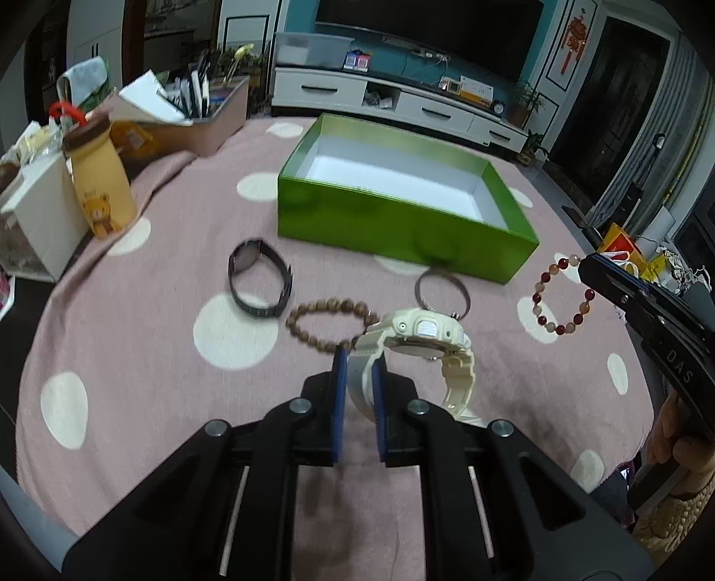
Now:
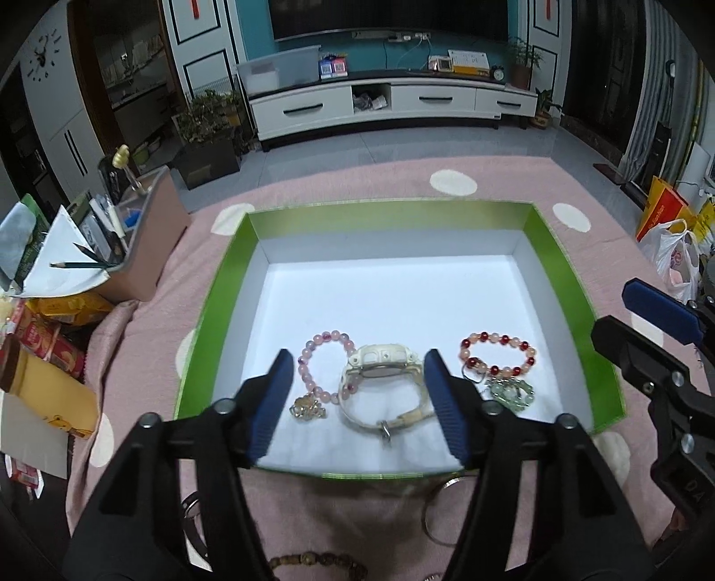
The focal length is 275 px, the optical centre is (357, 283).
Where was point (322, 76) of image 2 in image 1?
[345, 66]
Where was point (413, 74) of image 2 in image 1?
[423, 87]
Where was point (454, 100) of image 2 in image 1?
[452, 119]
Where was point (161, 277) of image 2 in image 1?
[221, 146]
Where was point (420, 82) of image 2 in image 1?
[427, 95]
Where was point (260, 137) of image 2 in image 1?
[273, 103]
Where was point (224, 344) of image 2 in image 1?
[300, 166]
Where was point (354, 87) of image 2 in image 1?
[369, 83]
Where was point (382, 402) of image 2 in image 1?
hidden
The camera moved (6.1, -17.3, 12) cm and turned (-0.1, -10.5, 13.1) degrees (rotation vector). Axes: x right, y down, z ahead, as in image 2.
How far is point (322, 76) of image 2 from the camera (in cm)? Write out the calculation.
Match in image 1: (345, 66)
Lens distortion: too large to triangulate
Estimated depth: about 129.9 cm
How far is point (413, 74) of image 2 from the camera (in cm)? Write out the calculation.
Match in image 1: (423, 87)
Lens distortion: too large to triangulate
Estimated depth: about 133.0 cm
